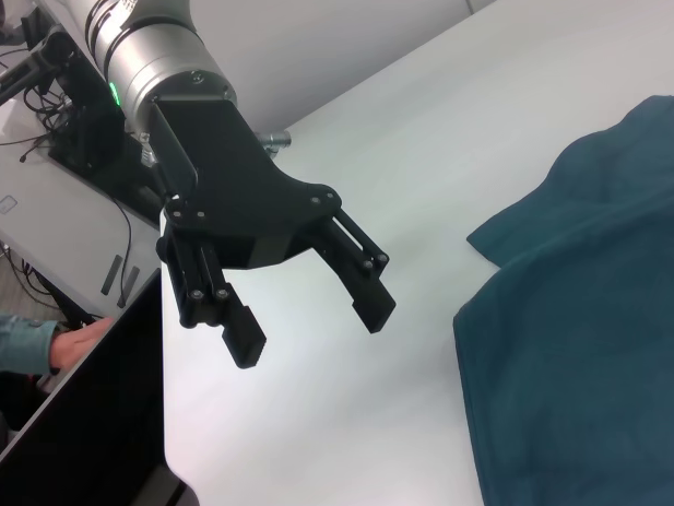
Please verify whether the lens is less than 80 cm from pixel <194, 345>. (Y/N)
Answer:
Y
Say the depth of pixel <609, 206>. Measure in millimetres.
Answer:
413
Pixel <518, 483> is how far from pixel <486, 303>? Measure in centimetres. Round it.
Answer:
11
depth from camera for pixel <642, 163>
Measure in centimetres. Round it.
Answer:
42
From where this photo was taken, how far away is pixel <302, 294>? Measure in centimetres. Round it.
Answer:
50
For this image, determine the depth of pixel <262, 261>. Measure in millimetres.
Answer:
286
